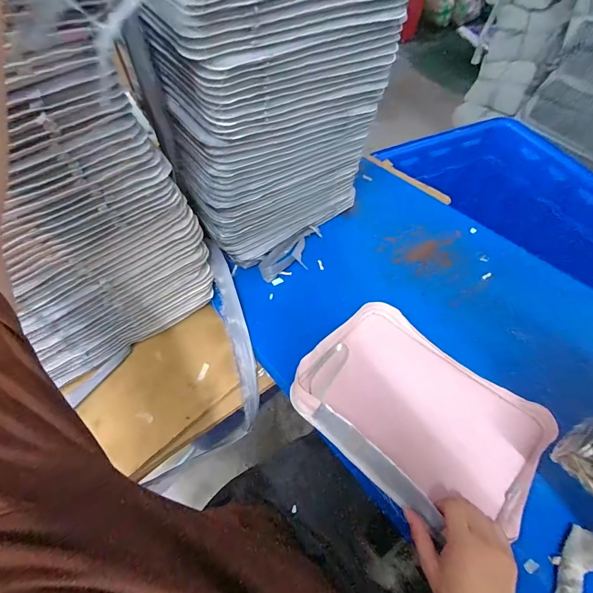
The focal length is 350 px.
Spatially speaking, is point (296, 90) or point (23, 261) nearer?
point (23, 261)

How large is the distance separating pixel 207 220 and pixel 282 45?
0.298m

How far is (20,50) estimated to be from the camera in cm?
26.2

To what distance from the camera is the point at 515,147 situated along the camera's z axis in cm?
122.7

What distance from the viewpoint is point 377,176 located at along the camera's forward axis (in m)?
0.871

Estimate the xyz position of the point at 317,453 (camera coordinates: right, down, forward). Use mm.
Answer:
(36, 263, 585)

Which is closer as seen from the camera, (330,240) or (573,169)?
(330,240)

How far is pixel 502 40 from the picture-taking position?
5.725ft

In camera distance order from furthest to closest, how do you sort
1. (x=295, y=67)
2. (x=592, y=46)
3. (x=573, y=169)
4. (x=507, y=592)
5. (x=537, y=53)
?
(x=537, y=53), (x=592, y=46), (x=573, y=169), (x=295, y=67), (x=507, y=592)

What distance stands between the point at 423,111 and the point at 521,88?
640mm

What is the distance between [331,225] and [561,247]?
37.07 inches

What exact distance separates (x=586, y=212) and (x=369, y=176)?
2.649 feet

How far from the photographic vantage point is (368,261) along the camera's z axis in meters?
0.705

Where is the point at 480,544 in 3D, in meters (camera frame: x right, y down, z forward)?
(0.194, 0.261, 0.368)

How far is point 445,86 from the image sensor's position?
211.2cm

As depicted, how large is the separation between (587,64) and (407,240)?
4.873 ft

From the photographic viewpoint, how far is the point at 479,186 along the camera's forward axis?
128.7cm

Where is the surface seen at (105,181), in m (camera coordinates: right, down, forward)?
(-0.210, -0.127, 0.384)

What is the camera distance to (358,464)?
18.59 inches

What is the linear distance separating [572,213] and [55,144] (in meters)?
1.414

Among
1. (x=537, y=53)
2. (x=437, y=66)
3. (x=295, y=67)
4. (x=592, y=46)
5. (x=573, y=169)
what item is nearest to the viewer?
(x=295, y=67)

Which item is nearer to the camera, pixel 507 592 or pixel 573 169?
pixel 507 592

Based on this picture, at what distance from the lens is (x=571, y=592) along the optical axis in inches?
15.00
